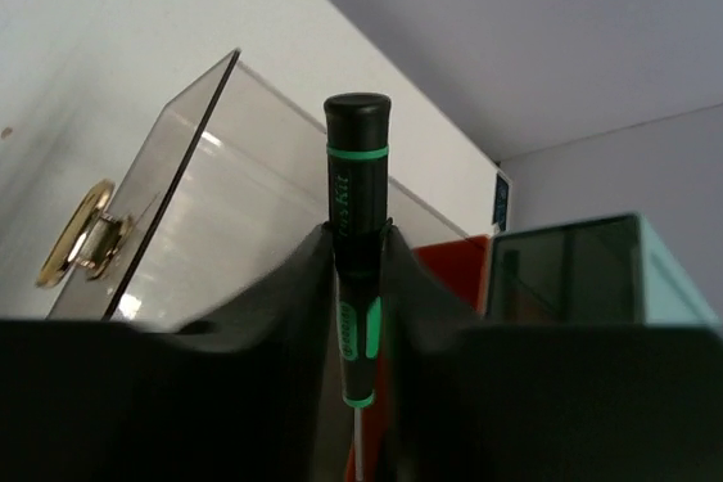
Would turning the camera right swing it away from or toward the gold knob at (90, 241)?
a. toward b. away from

b.

A mislabeled point sits on the gold knob at (90, 241) although it was supposed to mark the black-and-green screwdriver at (356, 116). Is the mistake an offset to the left or right?
a. left b. right

a.

